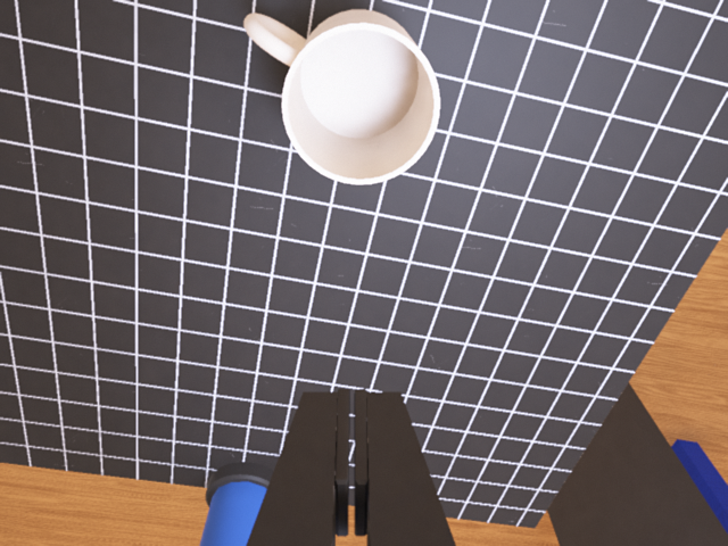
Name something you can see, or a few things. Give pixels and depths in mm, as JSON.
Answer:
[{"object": "mug", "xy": [354, 93], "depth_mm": 384}]

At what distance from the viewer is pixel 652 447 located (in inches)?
47.83

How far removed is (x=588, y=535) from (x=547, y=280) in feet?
3.99

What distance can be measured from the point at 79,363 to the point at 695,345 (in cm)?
177.3

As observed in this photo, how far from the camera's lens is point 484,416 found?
565mm

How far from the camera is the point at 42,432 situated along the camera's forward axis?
56.6cm

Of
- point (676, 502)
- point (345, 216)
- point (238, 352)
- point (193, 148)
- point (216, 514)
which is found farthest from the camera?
point (676, 502)

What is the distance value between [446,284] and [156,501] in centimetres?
198.3

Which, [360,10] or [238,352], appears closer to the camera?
[360,10]

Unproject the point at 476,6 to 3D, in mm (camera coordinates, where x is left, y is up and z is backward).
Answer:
(-77, 184, -359)

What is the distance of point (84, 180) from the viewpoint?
1.375 ft

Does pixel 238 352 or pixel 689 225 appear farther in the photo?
pixel 238 352

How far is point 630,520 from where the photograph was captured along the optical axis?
1.24 metres

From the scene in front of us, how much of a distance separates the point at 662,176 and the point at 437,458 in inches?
14.78

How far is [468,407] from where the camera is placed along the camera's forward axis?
55.8 cm

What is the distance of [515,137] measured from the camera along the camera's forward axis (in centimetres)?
40.7

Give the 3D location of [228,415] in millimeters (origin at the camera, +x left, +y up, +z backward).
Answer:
(146, -153, -558)

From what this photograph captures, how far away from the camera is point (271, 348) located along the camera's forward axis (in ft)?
1.68
